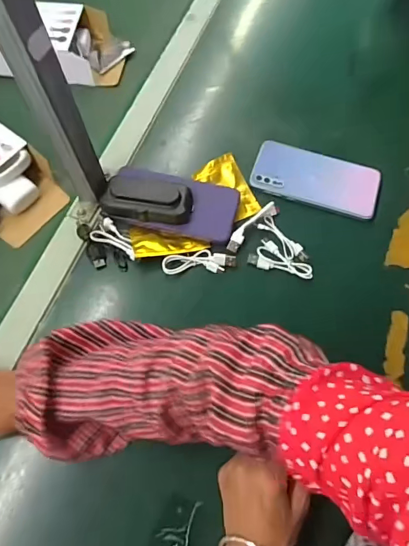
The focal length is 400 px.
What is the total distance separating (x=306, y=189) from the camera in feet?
1.682

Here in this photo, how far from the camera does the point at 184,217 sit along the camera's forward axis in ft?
1.561

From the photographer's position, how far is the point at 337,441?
0.746ft

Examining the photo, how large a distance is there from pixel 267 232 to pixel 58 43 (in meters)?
0.393

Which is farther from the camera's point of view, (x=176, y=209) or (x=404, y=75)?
(x=404, y=75)

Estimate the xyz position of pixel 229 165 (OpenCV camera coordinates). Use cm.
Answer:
(3.3, -14.0, 51.7)

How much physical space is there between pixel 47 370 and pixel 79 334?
1.96 inches

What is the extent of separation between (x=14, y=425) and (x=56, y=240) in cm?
21.4

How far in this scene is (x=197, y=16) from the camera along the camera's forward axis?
2.130 ft

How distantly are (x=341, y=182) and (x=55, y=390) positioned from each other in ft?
1.349

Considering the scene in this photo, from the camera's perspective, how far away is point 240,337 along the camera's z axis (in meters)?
0.328

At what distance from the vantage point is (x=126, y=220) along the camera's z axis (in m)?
0.495

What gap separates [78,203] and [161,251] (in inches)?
5.08

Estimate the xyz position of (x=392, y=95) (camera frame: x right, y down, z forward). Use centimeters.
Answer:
(32.7, -31.0, 69.6)

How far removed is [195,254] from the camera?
0.478 metres

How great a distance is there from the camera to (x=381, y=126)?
0.714 metres

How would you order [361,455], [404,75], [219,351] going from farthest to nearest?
[404,75] → [219,351] → [361,455]

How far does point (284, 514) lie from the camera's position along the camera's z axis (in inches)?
12.97

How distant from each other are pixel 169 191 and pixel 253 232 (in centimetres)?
11.2

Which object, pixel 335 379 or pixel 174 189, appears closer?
pixel 335 379

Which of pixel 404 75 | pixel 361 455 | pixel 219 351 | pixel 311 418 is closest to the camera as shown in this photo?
pixel 361 455

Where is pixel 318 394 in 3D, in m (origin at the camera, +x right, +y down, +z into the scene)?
(0.070, 0.075, 0.252)

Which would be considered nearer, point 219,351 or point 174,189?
point 219,351
